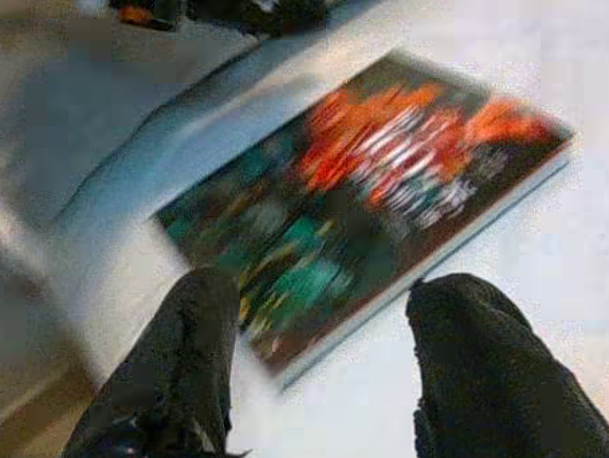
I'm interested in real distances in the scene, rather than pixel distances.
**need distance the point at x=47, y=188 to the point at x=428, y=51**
0.272 m.

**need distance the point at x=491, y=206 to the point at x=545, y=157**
0.042 m.

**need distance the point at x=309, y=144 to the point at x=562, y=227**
0.147 m.

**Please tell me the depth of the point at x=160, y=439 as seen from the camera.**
0.062 m.

